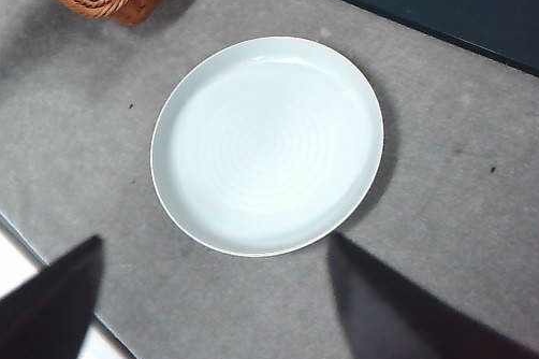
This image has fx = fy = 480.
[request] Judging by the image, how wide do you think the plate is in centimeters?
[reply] 18.4 centimeters
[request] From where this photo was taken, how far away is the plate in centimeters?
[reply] 38.8 centimeters
